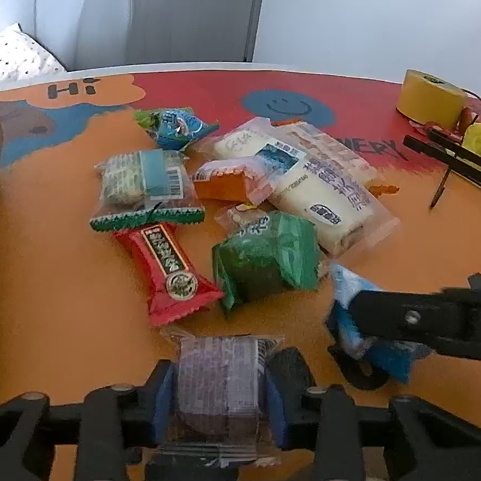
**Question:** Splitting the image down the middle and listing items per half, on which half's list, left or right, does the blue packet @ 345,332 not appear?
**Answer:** left

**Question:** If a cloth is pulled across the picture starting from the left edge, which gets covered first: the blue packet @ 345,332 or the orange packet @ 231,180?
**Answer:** the orange packet

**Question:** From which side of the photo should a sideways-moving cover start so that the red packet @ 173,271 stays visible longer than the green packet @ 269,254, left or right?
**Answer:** right

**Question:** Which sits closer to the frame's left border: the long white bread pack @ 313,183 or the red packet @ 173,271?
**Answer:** the red packet

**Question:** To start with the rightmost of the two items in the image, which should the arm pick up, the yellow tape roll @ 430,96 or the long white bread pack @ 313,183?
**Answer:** the yellow tape roll

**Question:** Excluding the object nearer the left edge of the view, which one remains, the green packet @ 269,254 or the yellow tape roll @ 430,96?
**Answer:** the yellow tape roll

